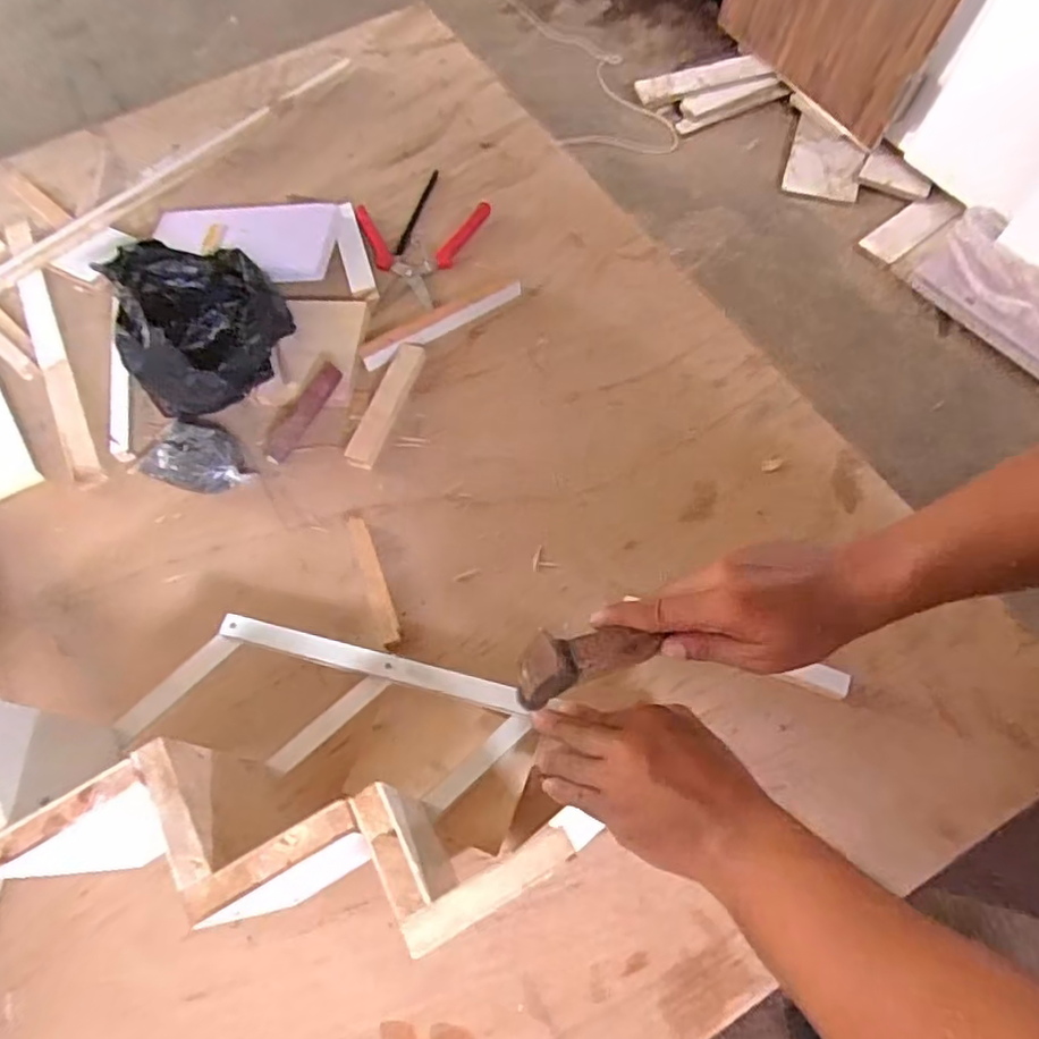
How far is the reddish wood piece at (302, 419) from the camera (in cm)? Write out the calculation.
Edge pixels: (333, 363), (268, 460)
Physical size ≈ 11.4 cm
Size in the image = √((333 - 268)² + (460 - 363)²) = 117 px
Focal length ≈ 700 px
Depth = focal length × physical size / size in the image = 700 × 11.4 / 117 = 68.2 cm
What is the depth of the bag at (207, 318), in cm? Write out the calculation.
Edge pixels: (114, 329), (295, 329)
Physical size ≈ 18.3 cm
Size in the image = 295 - 114 = 181 px
Depth = focal length × physical size / size in the image = 700 × 18.3 / 181 = 70.8 cm
